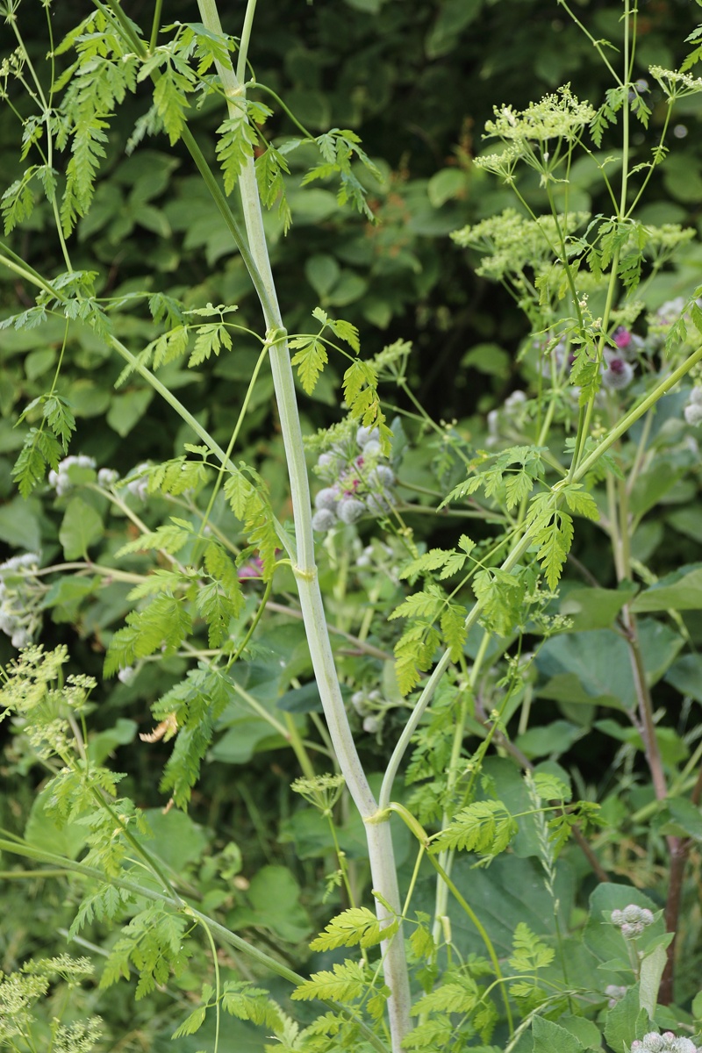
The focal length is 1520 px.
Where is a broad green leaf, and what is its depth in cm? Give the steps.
Location: (612, 935)
Opposite edges: (617, 884), (637, 1011)
Span in the image = √((637 − 617)² + (1011 − 884)²) = 129 px
Actual span ≈ 11.9 cm
Depth = focal length × actual span ÷ span in the image = 1520 × 11.9 ÷ 129 = 140.2 cm
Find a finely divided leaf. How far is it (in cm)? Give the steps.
Location: (354, 930)
Opposite edges: (310, 943), (397, 921)
Span in the image = √((397 − 310)² + (943 − 921)²) = 90 px
Actual span ≈ 6.9 cm
Depth = focal length × actual span ÷ span in the image = 1520 × 6.9 ÷ 90 = 116.5 cm
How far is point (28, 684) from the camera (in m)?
1.182
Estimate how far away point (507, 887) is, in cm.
161.8
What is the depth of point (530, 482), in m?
1.150
